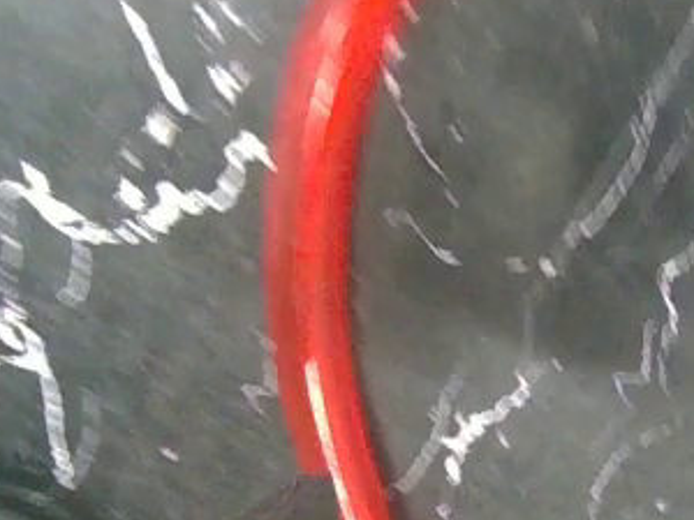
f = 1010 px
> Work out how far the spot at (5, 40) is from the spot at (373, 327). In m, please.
Straight line: 0.077 m.
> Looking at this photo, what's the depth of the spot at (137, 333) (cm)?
Looks like 20.1 cm.
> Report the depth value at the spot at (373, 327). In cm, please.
That's 18.5 cm.
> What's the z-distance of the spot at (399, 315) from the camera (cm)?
18.3 cm.
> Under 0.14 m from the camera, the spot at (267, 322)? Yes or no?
No.
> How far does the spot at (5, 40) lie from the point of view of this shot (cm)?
18.6 cm from the camera.
